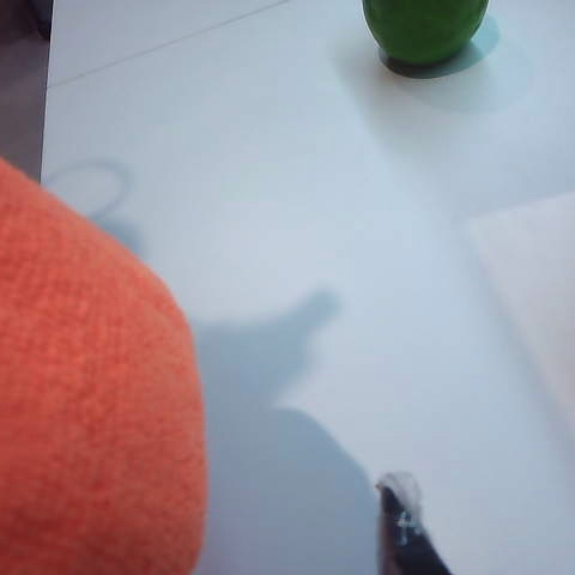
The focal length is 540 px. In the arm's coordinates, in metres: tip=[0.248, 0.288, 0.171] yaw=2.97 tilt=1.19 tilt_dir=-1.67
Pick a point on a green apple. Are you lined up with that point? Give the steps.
Green apple: at (424, 26)
Going straight down, the gripper lands: below the image
Offset right in the image ≈ 0.049 m
Offset up in the image ≈ 0.299 m
Image right, in the arm's axes = (cos(yaw), sin(yaw)) = (cos(2.97), sin(2.97)) = (-0.985, 0.171)
Image up, in the arm's axes = (-sin(yaw), cos(yaw)) = (-0.171, -0.985)
Move = offset right × image right + offset up × image up = 0.049 × (-0.985, 0.171) + 0.299 × (-0.171, -0.985) = (-0.099, -0.286) m
New position = tip + move = (0.248, 0.288) + (-0.099, -0.286) = (0.149, 0.002) m
Distance to move = √((-0.099)² + (-0.286)²) = 0.303 m
Lined up (within 0.02 m)? 0.303 ≥ 0.02, so no
